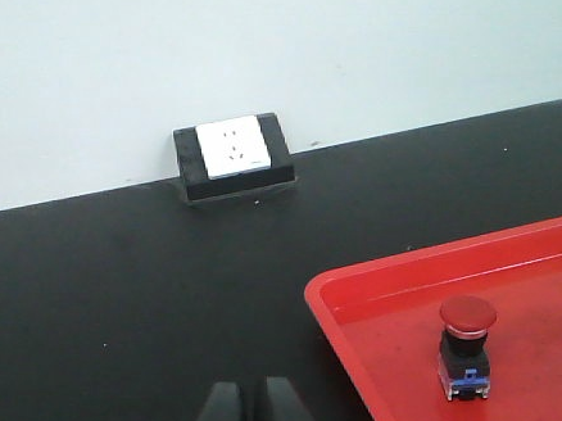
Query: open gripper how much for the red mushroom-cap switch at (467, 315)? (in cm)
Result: The real width of the red mushroom-cap switch at (467, 315) is roughly 3.8 cm.
